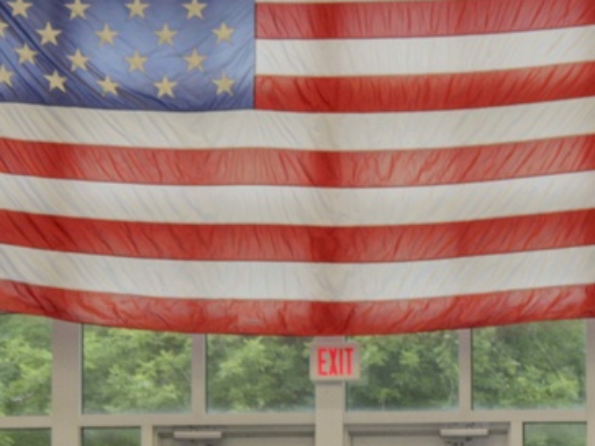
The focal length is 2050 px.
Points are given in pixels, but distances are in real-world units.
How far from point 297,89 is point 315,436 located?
71.7 inches

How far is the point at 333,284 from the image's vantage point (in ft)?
34.8

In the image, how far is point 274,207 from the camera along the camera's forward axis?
1069cm

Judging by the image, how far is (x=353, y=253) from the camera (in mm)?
10614

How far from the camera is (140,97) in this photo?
10802 mm

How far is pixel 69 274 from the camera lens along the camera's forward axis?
10633 mm

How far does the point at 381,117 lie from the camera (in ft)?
35.1

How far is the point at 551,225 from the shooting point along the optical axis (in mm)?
10446

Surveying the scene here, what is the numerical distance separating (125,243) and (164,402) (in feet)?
2.89

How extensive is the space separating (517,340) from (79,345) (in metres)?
2.32

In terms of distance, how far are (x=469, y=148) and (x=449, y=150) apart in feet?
0.34

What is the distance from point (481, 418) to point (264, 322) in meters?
1.23

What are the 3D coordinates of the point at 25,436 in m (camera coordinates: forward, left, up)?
(10.89, 1.44, -1.13)

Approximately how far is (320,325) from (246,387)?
0.58 metres

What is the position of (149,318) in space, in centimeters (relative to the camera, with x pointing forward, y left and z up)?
(1061, 76, -50)

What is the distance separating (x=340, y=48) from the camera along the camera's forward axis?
10.8 m

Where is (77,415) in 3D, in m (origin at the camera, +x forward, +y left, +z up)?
(10.85, 1.16, -1.02)

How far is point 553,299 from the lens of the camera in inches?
409
